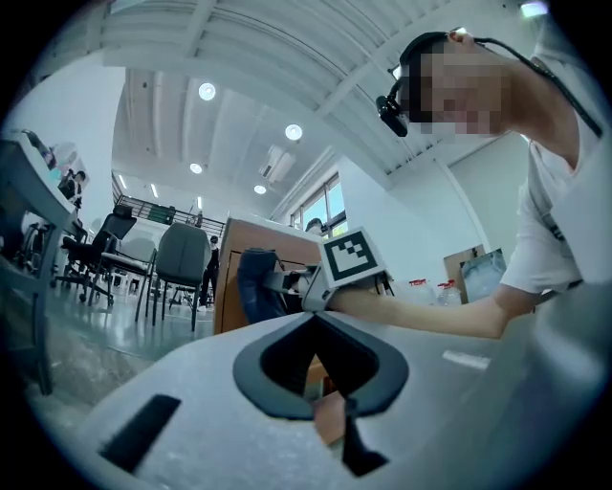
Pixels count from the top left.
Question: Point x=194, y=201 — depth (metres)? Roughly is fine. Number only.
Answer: 5.7

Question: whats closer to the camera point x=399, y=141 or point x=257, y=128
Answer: point x=399, y=141

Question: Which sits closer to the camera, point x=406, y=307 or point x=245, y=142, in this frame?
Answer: point x=406, y=307

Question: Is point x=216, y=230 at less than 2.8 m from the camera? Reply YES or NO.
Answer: NO

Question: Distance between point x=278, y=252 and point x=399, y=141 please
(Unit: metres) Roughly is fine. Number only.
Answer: 2.9

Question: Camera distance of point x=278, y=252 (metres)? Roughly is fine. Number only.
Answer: 0.3

